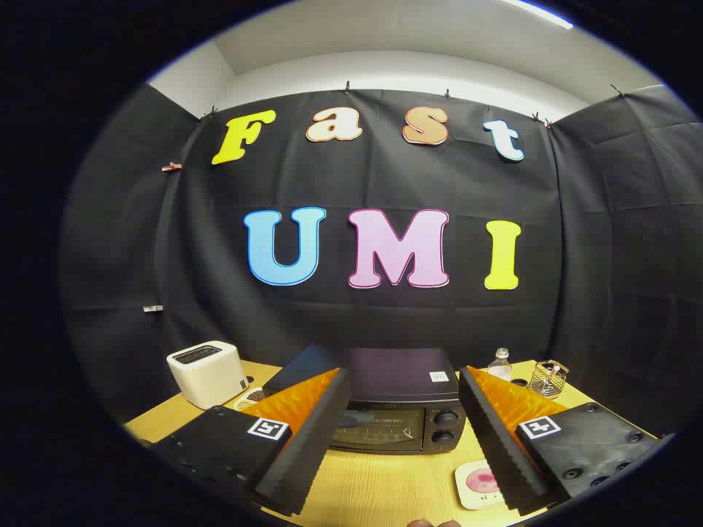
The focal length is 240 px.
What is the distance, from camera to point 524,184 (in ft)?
2.763

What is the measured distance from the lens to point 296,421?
0.079 m

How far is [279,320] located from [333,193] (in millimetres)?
582

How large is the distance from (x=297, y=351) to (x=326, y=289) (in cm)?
29.9

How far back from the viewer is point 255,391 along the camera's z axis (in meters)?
0.559

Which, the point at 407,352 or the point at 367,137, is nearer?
the point at 407,352

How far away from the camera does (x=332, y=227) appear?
87.2 centimetres

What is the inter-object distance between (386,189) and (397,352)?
67.2 cm

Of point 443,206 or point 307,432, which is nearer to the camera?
point 307,432

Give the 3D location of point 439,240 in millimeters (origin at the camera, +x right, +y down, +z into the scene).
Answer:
(322, -101, 838)

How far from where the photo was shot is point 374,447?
0.297 m

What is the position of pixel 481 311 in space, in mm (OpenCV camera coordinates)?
(491, 212, 805)

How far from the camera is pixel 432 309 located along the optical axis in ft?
2.686

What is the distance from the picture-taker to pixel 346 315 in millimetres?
841

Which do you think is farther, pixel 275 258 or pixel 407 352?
pixel 275 258

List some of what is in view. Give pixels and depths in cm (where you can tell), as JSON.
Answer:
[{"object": "food", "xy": [481, 484]}, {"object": "bench", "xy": [367, 487]}, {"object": "oven", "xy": [397, 410], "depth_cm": 28.4}]

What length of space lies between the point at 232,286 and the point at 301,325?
332mm

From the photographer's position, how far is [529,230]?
818 mm
